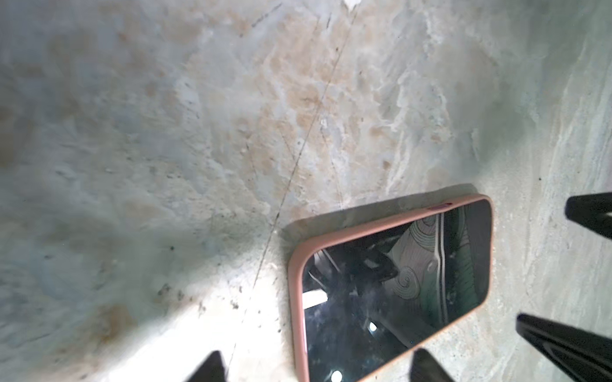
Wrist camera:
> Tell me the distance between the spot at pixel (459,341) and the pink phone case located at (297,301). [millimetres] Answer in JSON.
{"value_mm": 152}
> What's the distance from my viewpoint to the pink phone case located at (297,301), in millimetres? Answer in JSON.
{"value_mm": 127}
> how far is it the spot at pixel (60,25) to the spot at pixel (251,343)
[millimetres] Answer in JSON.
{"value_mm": 125}
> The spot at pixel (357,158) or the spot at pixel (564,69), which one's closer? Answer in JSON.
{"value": "spot at pixel (357,158)"}
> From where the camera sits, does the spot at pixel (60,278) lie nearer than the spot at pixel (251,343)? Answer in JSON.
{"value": true}
